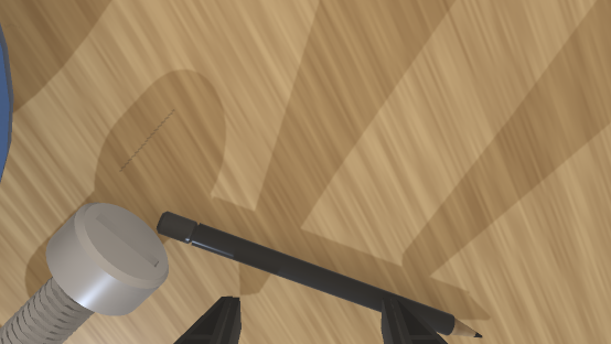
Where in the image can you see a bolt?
[90, 271]

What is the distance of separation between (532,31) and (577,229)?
0.065 meters

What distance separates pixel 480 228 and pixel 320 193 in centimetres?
5.2

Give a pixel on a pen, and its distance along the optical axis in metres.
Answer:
[299, 270], 0.153 metres

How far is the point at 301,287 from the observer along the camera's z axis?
16.2cm

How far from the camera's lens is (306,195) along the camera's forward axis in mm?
152

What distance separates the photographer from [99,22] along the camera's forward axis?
0.445 feet

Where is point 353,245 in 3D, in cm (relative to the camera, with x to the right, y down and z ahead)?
(1.5, 2.3, 15.8)

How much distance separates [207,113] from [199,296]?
0.198ft

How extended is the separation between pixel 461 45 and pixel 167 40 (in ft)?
0.266

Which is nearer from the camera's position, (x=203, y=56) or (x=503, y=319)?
(x=203, y=56)

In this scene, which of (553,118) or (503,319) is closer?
(553,118)

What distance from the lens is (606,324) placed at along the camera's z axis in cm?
16.9

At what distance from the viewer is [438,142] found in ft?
0.485

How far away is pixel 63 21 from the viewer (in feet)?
0.445

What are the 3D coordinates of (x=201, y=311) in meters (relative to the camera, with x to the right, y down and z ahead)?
(-0.034, 0.046, 0.164)

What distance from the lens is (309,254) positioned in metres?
0.159

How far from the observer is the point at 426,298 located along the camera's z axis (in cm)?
16.4
